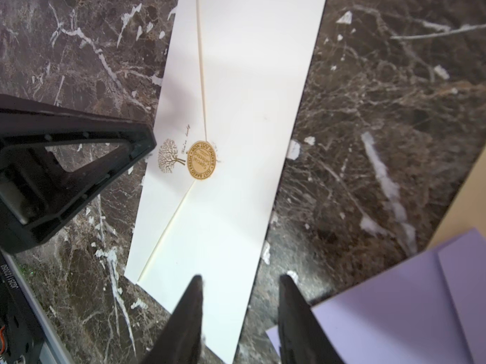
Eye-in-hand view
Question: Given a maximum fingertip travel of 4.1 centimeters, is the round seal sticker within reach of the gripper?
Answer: no

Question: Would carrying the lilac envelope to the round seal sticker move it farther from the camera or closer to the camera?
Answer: farther

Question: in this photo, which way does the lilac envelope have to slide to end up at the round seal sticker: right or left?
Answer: left

